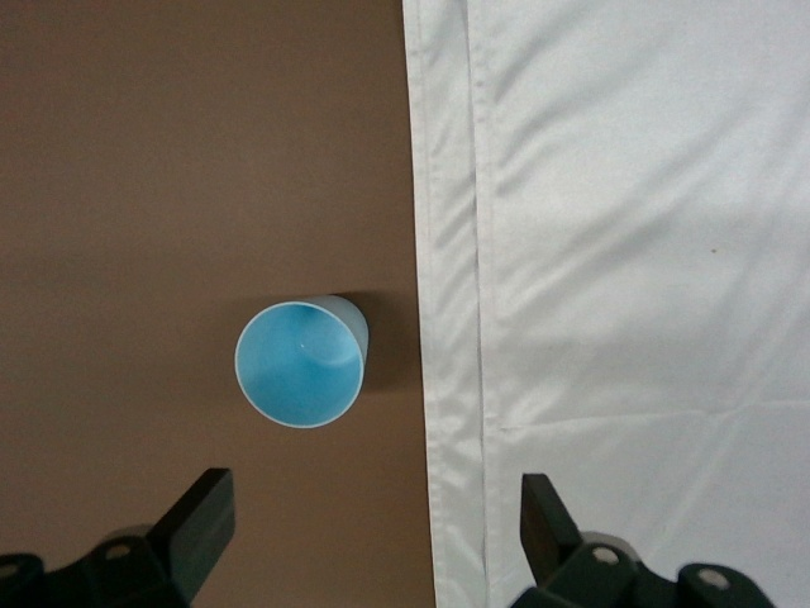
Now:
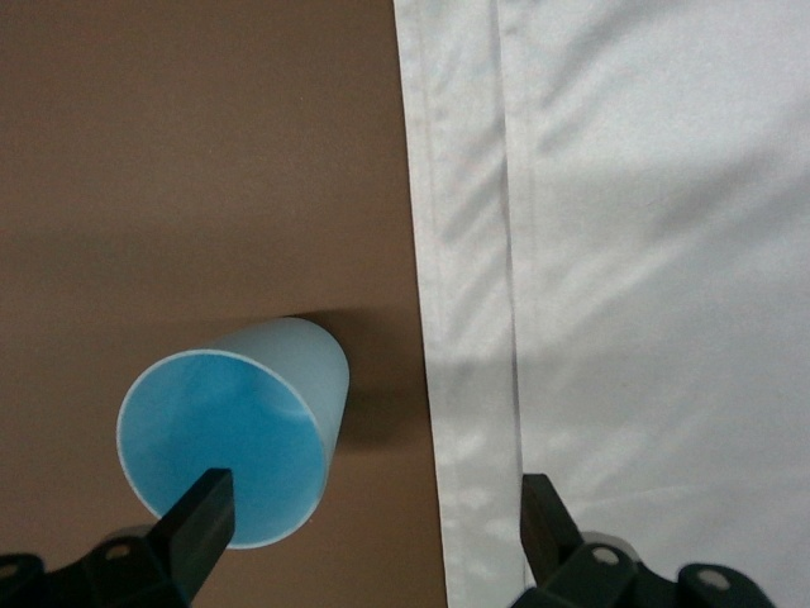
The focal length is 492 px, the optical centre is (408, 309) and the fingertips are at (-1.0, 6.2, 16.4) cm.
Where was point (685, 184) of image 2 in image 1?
[587, 218]
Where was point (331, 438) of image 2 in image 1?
[362, 372]
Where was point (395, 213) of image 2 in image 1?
[404, 228]
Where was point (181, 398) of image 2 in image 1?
[275, 335]
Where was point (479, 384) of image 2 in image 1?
[455, 344]
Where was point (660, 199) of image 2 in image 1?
[572, 227]
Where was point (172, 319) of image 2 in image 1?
[250, 294]
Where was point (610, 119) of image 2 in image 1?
[541, 175]
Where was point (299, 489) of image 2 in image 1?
[341, 396]
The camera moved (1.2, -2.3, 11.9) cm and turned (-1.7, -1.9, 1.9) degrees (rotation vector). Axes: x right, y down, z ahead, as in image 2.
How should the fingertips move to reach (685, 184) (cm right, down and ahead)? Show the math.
Same point in image 1: (587, 218)
Lens distortion: small
Corrected for the turn = (587, 218) rotated by (1.7, 1.9, -1.9) degrees = (603, 195)
Disparity in x = 603 - 685 = -82 px
Pixels from centre = 603 - 408 = 195 px
Depth = (focal length · move right - pixels from centre · move ahead) / disparity = (492 · 1.2 - 195 · 11.9) / (-82) = (590.4 - 2320.5) / (-82) = -1730.1 / (-82) = 21.1 cm
Right of the camera = (x - centre x) · depth / focal length = (685 - 408) · 21.1 / 492 = 11.9 cm
Down from the camera = (y - centre y) · depth / focal length = (184 - 309) · 21.1 / 492 = -5.4 cm
From the fingertips = (right, down, depth) - fingertips = (11.9, -5.4, 21.1) - (-1.0, 6.2, 16.4) = (12.9, -11.6, 4.7) cm
Would the fingertips close on that exact spot? no
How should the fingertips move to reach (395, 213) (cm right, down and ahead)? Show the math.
Same point in image 1: (404, 228)
Lens distortion: small
Corrected for the turn = (404, 228) rotated by (1.7, 1.9, -1.9) degrees = (417, 213)
Disparity in x = 417 - 395 = 22 px
Pixels from centre = 417 - 408 = 9 px
Depth = (focal length · move right - pixels from centre · move ahead) / disparity = (492 · 1.2 - 9 · 11.9) / 22 = (590.4 - 107.1) / 22 = 483.3 / 22 = 22.0 cm
Right of the camera = (x - centre x) · depth / focal length = (395 - 408) · 22.0 / 492 = -0.6 cm
Down from the camera = (y - centre y) · depth / focal length = (213 - 309) · 22.0 / 492 = -4.3 cm
From the fingertips = (right, down, depth) - fingertips = (-0.6, -4.3, 22.0) - (-1.0, 6.2, 16.4) = (0.4, -10.5, 5.6) cm
Would the fingertips close on that exact spot? no
